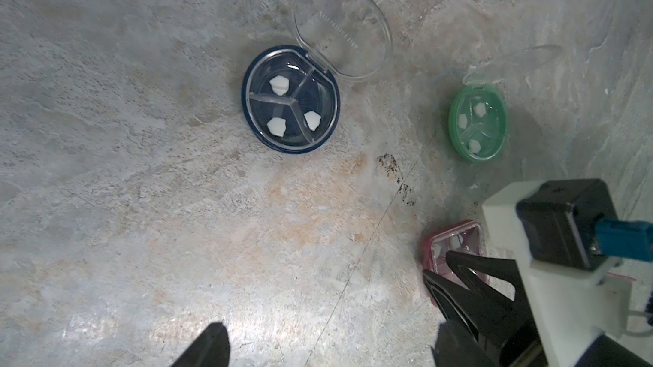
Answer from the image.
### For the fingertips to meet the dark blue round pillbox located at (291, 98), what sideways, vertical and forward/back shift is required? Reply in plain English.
For the tool tip to get to the dark blue round pillbox located at (291, 98), move it 3.2 centimetres to the left, 3.3 centimetres up and 15.9 centimetres forward.

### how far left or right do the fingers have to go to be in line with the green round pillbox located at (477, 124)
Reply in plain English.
The side-to-side move that centers the gripper on the green round pillbox located at (477, 124) is 15.1 centimetres to the right.

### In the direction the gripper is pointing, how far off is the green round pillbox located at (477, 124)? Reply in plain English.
Projected onto the approach axis, the distance from the fingertips to the green round pillbox located at (477, 124) comes to 22.4 centimetres.

